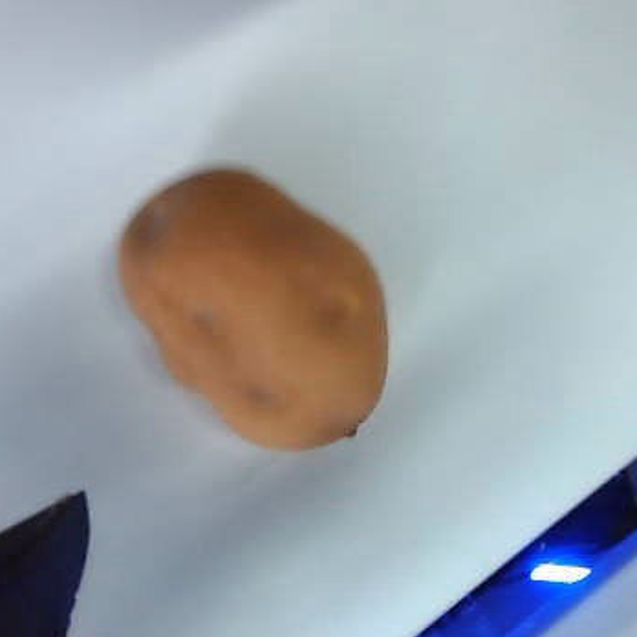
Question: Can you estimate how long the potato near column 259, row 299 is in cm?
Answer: ~8.6 cm

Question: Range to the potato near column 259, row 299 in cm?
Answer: ~21.7 cm

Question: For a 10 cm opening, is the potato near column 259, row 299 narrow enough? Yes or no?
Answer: Yes

